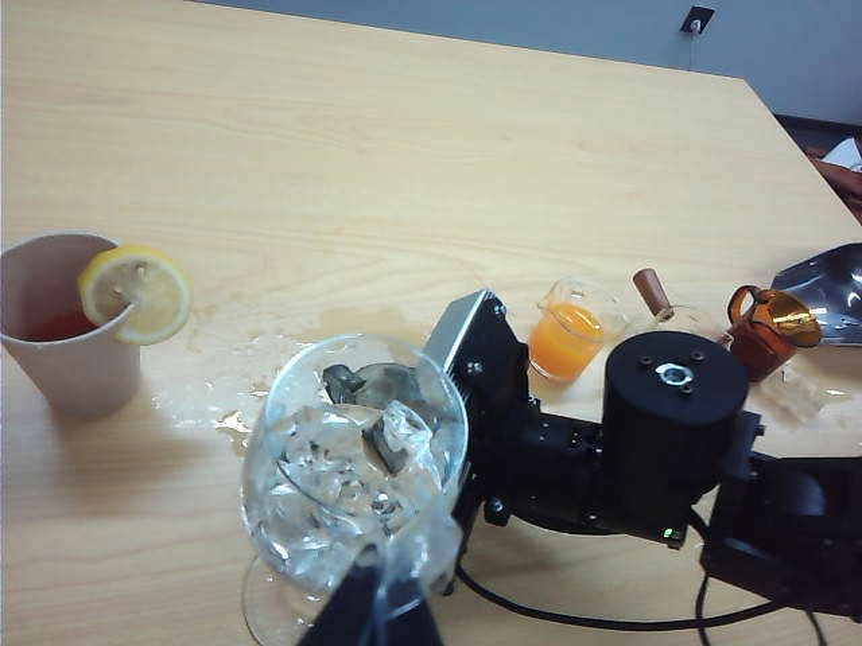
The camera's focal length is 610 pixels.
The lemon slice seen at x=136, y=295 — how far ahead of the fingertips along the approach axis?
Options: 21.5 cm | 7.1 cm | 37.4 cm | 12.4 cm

21.5 cm

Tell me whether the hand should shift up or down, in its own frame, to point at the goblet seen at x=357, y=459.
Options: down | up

down

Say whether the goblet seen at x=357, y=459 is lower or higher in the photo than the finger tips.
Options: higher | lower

higher

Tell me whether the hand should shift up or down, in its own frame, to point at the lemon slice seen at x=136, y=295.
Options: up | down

down

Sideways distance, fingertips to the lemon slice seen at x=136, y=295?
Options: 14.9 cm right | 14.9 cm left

14.9 cm left

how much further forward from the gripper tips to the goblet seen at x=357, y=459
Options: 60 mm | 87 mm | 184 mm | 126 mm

87 mm

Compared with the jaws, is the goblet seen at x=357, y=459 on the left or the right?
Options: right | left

left

